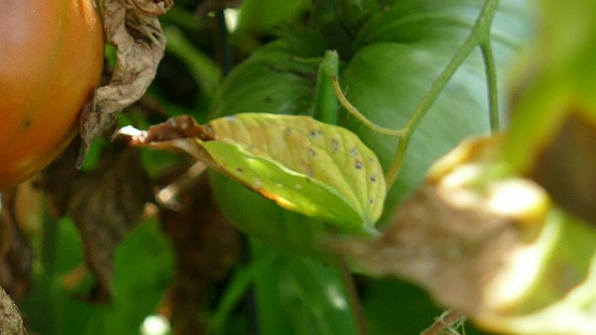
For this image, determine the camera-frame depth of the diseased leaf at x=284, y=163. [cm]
36.7 cm.

